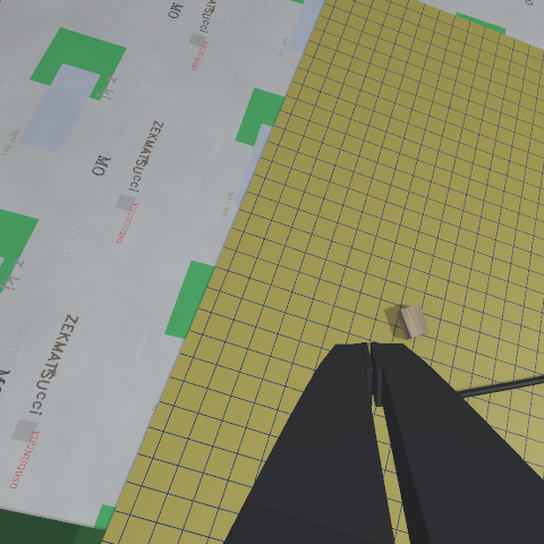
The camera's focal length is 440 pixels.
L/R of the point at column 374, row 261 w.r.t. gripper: right
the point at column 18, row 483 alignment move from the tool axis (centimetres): 24 left, 17 down
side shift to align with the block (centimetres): 6 right
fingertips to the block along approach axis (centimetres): 25
